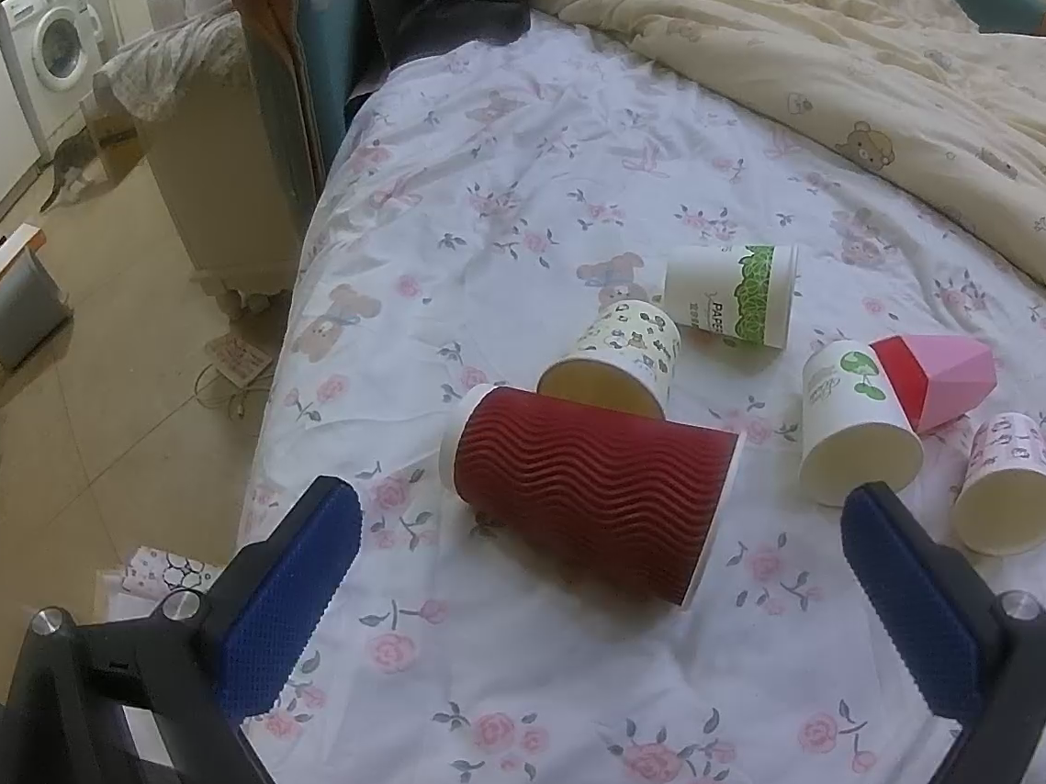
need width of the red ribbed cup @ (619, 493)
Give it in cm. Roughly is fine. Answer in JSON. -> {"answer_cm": 7}
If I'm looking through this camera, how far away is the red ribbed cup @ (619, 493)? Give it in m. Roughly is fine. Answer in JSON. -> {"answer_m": 0.22}
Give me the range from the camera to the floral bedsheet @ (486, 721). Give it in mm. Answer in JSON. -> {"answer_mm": 200}
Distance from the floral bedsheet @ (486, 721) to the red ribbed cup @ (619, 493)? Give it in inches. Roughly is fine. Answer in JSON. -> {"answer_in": 5}
